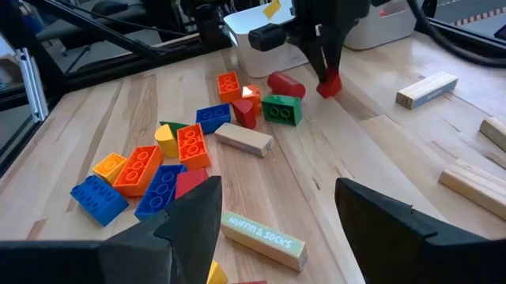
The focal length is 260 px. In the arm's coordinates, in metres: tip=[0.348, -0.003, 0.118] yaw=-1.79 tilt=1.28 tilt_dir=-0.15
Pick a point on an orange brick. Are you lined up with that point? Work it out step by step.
Orange brick: pixel (132, 181)
Going straight down, the gripper lands: below the picture
Error right in the picture ≈ -0.169 m
Error up in the picture ≈ 0.120 m
Picture right, in the arm's axes = (cos(yaw), sin(yaw)) = (cos(-1.79), sin(-1.79)) = (-0.217, -0.976)
Picture up, in the arm's axes = (-sin(yaw), cos(yaw)) = (0.976, -0.217)
Move = error right × picture right + error up × picture up = -0.169 × (-0.217, -0.976) + 0.120 × (0.976, -0.217) = (0.154, 0.139) m
Goal = tip + move = (0.348, -0.003) + (0.154, 0.139) = (0.502, 0.136) m
Distance to move = √(0.154² + 0.139²) = 0.207 m
Lined up (within 0.02 m)? 0.207 ≥ 0.02, so no
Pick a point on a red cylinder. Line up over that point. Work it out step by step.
Red cylinder: pixel (283, 85)
Going straight down, the gripper lands: below the picture
Error right in the picture ≈ 0.010 m
Error up in the picture ≈ 0.263 m
Picture right, in the arm's axes = (cos(yaw), sin(yaw)) = (cos(-1.79), sin(-1.79)) = (-0.217, -0.976)
Picture up, in the arm's axes = (-sin(yaw), cos(yaw)) = (0.976, -0.217)
Move = error right × picture right + error up × picture up = 0.010 × (-0.217, -0.976) + 0.263 × (0.976, -0.217) = (0.255, -0.067) m
Goal = tip + move = (0.348, -0.003) + (0.255, -0.067) = (0.603, -0.070) m
Distance to move = √(0.255² + (-0.067)²) = 0.264 m
Already lined up (within 0.02 m)? 0.264 ≥ 0.02, so no
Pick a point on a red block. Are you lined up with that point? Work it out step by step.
Red block: pixel (190, 177)
Going straight down, the gripper lands: below the picture
Error right in the picture ≈ -0.095 m
Error up in the picture ≈ 0.106 m
Picture right, in the arm's axes = (cos(yaw), sin(yaw)) = (cos(-1.79), sin(-1.79)) = (-0.217, -0.976)
Picture up, in the arm's axes = (-sin(yaw), cos(yaw)) = (0.976, -0.217)
Move = error right × picture right + error up × picture up = -0.095 × (-0.217, -0.976) + 0.106 × (0.976, -0.217) = (0.124, 0.070) m
Goal = tip + move = (0.348, -0.003) + (0.124, 0.070) = (0.472, 0.067) m
Distance to move = √(0.124² + 0.070²) = 0.142 m
Lined up (within 0.02 m)? 0.142 ≥ 0.02, so no
